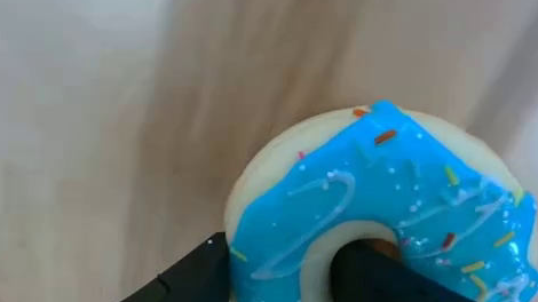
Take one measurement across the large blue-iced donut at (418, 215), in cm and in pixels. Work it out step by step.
Physical size ≈ 6.9 cm
Opposite edges: (231, 295), (515, 177)
Size in the image = √((515 − 231)² + (295 − 177)²) = 308 px
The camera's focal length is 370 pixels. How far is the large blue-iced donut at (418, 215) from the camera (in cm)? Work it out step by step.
Depth = focal length × physical size / size in the image = 370 × 6.9 / 308 = 8.3 cm
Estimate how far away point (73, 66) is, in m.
0.099
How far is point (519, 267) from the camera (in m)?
0.081
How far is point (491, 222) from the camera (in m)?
0.078
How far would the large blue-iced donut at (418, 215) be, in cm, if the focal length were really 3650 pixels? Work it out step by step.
Depth = focal length × physical size / size in the image = 3650 × 6.9 / 308 = 81.8 cm
